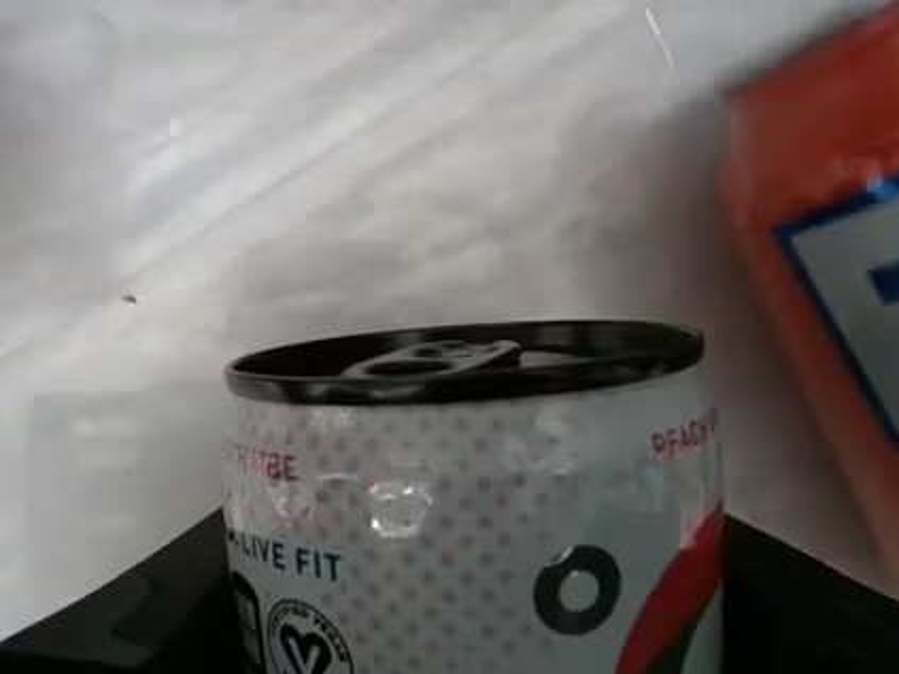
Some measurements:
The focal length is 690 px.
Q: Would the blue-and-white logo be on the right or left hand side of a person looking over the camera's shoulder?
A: right
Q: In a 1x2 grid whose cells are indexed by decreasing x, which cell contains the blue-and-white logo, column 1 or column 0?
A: column 0
